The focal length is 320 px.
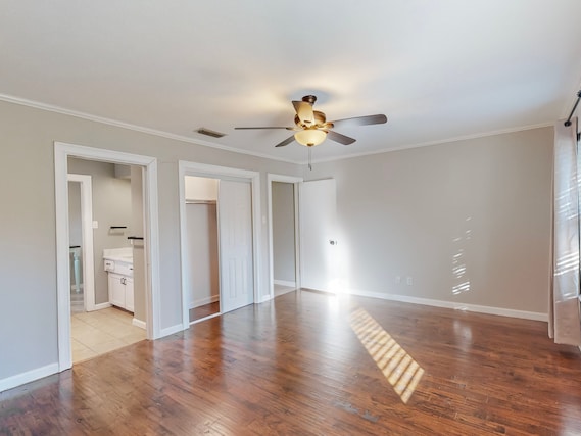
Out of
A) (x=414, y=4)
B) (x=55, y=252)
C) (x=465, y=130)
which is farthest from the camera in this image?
(x=465, y=130)

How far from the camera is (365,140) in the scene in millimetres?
4410

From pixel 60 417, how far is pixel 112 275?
115 inches

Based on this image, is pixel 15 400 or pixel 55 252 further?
pixel 55 252

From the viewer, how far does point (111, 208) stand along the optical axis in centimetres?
521

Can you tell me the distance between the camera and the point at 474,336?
353 cm

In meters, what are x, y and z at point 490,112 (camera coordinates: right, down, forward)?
(2.11, -1.11, 3.41)

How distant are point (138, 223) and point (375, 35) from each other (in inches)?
139

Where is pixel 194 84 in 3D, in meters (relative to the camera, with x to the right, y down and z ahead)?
(-0.75, -1.05, 2.51)

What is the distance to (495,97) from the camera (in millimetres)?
2975

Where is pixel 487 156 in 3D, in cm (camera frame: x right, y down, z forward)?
(258, -80, 424)

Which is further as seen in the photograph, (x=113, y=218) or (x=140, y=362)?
(x=113, y=218)

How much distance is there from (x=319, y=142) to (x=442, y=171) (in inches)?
102

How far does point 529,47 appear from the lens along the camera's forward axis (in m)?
2.10

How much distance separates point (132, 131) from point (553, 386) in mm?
4497

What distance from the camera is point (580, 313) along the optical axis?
9.78 feet

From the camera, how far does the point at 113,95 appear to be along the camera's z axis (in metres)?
2.68

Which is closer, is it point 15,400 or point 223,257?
point 15,400

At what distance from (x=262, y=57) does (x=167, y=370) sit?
107 inches

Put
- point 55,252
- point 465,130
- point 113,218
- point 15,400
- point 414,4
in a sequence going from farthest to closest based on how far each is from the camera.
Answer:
point 113,218
point 465,130
point 55,252
point 15,400
point 414,4

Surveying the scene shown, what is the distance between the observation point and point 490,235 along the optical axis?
4.25 meters

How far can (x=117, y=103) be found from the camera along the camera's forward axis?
9.38ft

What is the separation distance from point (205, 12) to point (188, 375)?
108 inches
